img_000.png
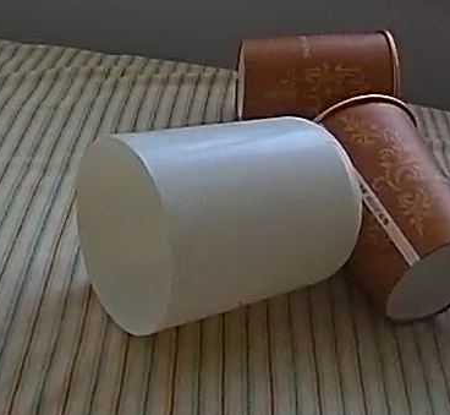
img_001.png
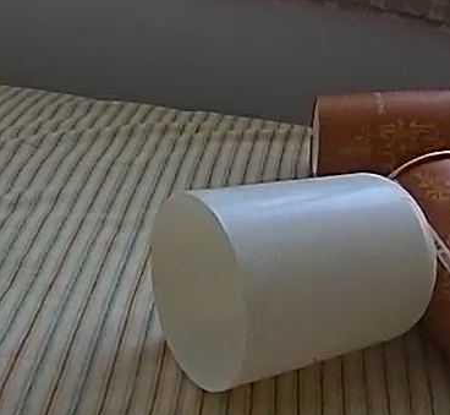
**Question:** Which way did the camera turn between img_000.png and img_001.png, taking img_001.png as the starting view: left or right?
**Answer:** Right

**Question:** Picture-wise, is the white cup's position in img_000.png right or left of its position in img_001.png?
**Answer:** Left

